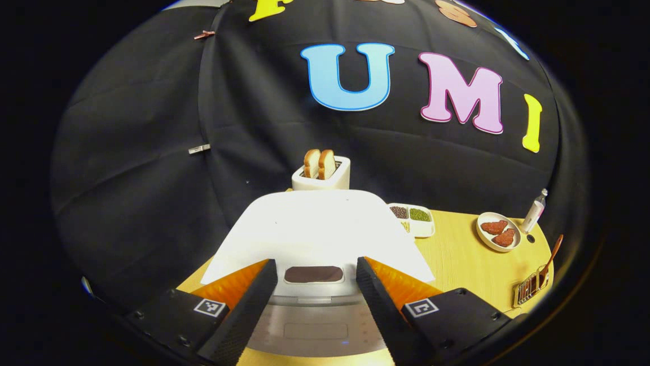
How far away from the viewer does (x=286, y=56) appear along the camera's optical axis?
0.477 m

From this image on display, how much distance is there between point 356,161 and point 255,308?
0.581 meters

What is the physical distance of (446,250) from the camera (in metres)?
0.362

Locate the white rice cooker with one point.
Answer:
(314,227)

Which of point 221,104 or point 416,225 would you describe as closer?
point 416,225

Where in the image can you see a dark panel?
(314,274)

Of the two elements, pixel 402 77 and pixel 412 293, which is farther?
pixel 402 77

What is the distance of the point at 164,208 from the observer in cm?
54.0

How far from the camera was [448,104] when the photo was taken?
0.441 meters

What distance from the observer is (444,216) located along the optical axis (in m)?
0.497

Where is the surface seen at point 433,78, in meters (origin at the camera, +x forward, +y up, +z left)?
(0.410, 0.382, -0.355)

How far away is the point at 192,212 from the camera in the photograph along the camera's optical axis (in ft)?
2.211

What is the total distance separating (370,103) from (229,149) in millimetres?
607

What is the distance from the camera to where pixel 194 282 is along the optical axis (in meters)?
0.259

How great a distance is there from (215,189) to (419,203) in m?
0.911

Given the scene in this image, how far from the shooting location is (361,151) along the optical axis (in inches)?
23.38

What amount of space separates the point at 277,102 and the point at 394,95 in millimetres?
401

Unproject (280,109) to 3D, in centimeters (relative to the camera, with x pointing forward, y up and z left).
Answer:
(58.3, 30.1, 15.7)
